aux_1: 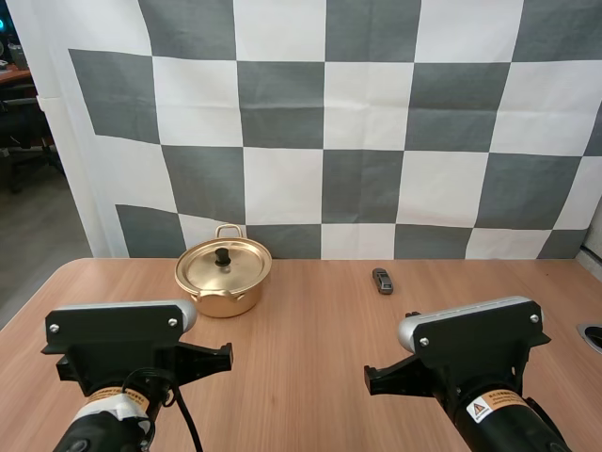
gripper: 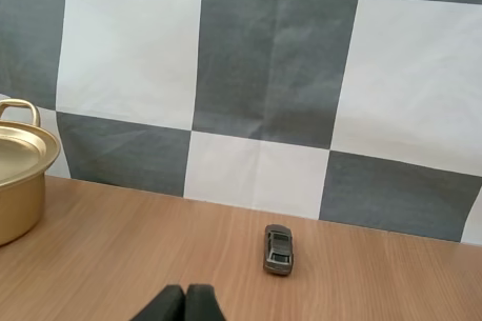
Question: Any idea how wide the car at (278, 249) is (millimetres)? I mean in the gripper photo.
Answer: 25

